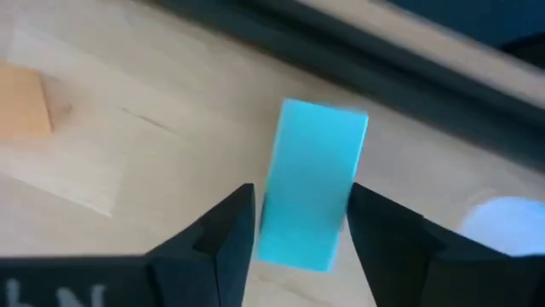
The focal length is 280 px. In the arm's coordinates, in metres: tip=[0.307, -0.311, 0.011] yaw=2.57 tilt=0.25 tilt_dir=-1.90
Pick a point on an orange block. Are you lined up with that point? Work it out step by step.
Orange block: at (25, 124)
Going straight down, the gripper lands at: (297, 199)
Offset right in the picture ≈ -0.131 m
Offset up in the picture ≈ 0.030 m
Picture right, in the arm's axes = (cos(yaw), sin(yaw)) = (cos(2.57), sin(2.57)) = (-0.841, 0.541)
Picture up, in the arm's axes = (-sin(yaw), cos(yaw)) = (-0.541, -0.841)
Move = offset right × picture right + offset up × picture up = -0.131 × (-0.841, 0.541) + 0.030 × (-0.541, -0.841) = (0.094, -0.096) m
New position = tip + move = (0.307, -0.311) + (0.094, -0.096) = (0.401, -0.407) m
Distance to move = √(0.094² + (-0.096)²) = 0.134 m
Lined up (within 0.02 m)? 0.134 ≥ 0.02, so no
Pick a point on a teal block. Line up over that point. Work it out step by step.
Teal block: at (320, 135)
Going straight down, the gripper lands at: (297, 199)
Offset right in the picture ≈ 0.007 m
Offset up in the picture ≈ 0.026 m
Picture right, in the arm's axes = (cos(yaw), sin(yaw)) = (cos(2.57), sin(2.57)) = (-0.841, 0.541)
Picture up, in the arm's axes = (-sin(yaw), cos(yaw)) = (-0.541, -0.841)
Move = offset right × picture right + offset up × picture up = 0.007 × (-0.841, 0.541) + 0.026 × (-0.541, -0.841) = (-0.020, -0.018) m
New position = tip + move = (0.307, -0.311) + (-0.020, -0.018) = (0.287, -0.329) m
Distance to move = √((-0.020)² + (-0.018)²) = 0.027 m
Lined up already (within 0.02 m)? 0.027 ≥ 0.02, so no
